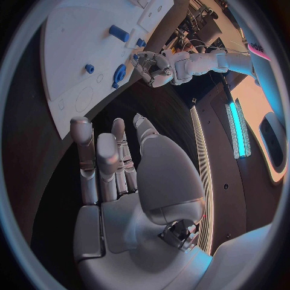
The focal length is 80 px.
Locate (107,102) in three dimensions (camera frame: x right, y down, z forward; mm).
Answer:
(-177, -173, 368)

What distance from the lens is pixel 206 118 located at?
6.628ft

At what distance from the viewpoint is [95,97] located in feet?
0.722

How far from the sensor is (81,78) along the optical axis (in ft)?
0.396

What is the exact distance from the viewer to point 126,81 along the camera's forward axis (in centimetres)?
39.7

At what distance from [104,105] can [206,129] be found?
2574 millimetres

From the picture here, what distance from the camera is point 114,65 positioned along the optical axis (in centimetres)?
19.9

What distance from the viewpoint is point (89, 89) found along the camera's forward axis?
0.173m

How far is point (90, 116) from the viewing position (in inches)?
11.21

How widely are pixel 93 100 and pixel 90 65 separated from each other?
13.4cm

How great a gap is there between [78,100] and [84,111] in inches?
2.45

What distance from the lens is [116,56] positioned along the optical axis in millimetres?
173

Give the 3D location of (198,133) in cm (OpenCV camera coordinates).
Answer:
(166.7, -26.1, 208.3)

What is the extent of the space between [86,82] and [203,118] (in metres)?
2.914
